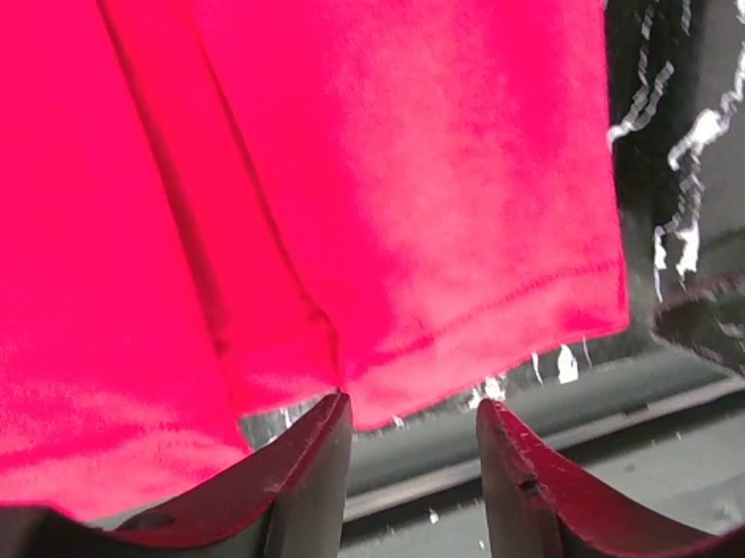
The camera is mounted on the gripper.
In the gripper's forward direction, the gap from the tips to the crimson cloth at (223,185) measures 3 cm.
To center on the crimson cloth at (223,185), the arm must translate left.
